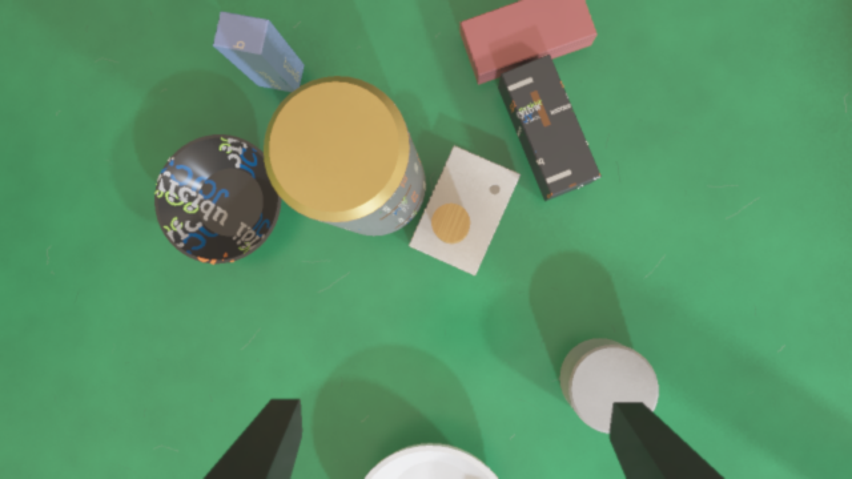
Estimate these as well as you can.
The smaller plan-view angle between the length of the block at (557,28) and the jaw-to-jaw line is 19 deg.
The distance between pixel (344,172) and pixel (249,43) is 11.3 cm.
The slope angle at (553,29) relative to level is 0 deg.
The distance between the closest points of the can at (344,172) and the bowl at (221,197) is 2.2 cm.
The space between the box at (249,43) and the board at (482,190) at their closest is 11.0 cm.
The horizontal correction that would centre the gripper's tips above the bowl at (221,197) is 16.9 cm.
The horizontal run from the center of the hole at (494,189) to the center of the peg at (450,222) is 3.5 cm.
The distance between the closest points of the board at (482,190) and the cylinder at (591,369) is 7.6 cm.
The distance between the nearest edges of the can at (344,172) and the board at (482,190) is 0.4 cm.
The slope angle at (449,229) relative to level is 0 deg.
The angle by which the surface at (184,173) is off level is 49 deg.
